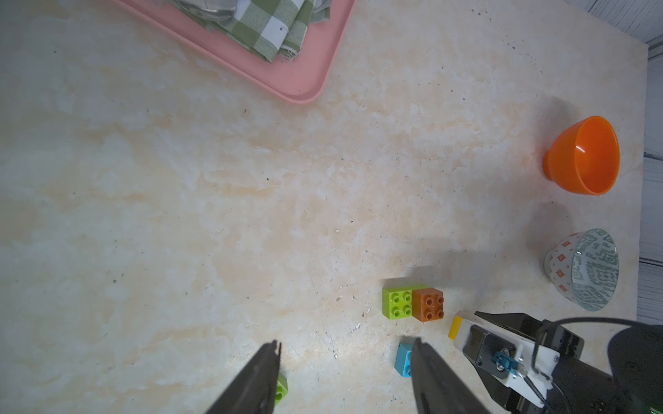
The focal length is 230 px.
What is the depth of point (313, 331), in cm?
27.0
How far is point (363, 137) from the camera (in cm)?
28.9
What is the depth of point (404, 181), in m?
0.307
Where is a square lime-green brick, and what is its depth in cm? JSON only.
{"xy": [397, 296], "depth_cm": 28.1}
